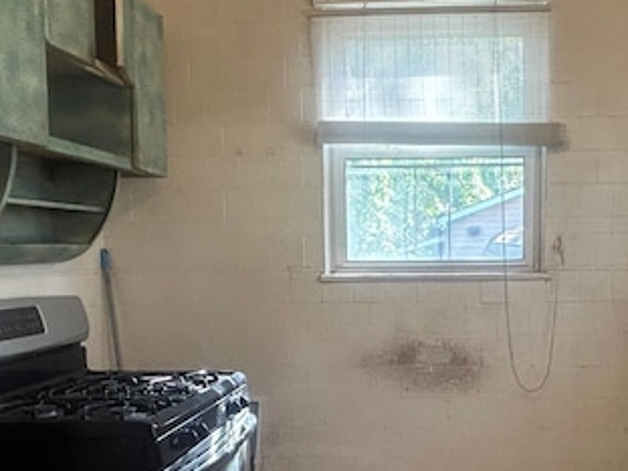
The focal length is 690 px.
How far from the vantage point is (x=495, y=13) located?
2709 millimetres

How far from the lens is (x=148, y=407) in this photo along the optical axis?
191 centimetres

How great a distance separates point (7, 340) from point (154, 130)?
0.96 metres

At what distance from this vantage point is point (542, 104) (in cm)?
266

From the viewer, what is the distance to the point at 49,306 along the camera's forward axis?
2453 millimetres

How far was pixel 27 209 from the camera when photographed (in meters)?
2.48

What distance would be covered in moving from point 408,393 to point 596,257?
3.05 ft

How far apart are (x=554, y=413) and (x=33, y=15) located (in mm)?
2221

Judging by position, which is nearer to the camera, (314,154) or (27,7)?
(27,7)

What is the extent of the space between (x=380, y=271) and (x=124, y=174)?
42.7 inches

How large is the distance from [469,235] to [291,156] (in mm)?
780

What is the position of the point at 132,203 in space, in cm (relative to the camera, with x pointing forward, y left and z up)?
(298, 72, 12)

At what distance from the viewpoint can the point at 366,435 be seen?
9.13ft

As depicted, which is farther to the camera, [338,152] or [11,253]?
[338,152]

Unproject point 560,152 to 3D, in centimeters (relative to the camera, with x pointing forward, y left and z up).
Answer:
(265, -97, 32)

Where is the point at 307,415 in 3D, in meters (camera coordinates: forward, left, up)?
(2.82, 0.02, -0.75)

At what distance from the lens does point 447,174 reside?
109 inches

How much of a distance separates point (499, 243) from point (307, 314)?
832 millimetres

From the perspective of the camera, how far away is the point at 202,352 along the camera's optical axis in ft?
9.55

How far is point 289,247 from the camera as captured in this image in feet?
9.33
